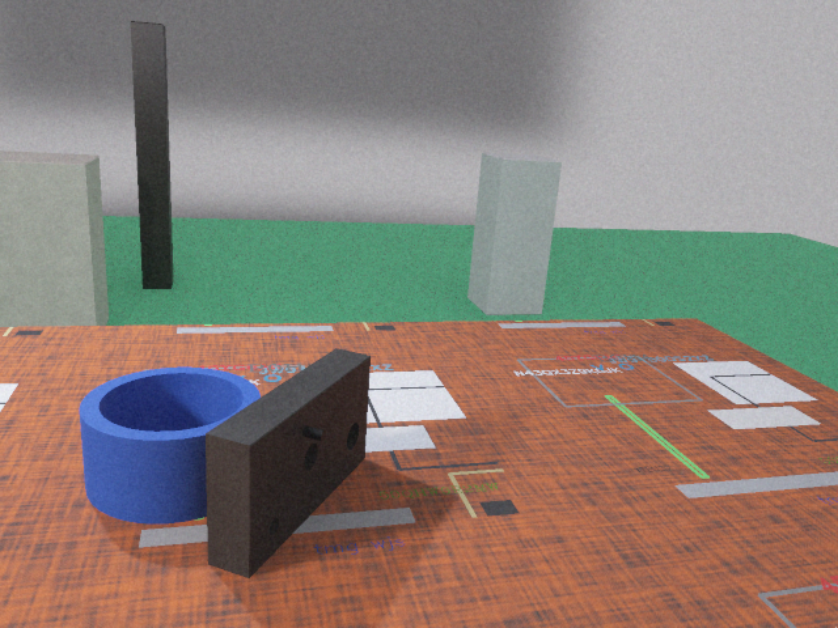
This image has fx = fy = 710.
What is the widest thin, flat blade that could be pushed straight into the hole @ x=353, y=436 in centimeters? 1.6 cm.
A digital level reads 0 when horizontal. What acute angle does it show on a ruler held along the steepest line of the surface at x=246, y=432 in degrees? 0 degrees.
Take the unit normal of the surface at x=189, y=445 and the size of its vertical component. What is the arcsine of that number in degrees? 1 degree.
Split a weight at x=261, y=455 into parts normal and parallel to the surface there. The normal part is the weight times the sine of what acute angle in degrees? 0 degrees.
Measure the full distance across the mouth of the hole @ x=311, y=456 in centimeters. 1.4 cm.
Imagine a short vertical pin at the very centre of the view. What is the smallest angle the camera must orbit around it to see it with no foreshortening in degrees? 18 degrees.
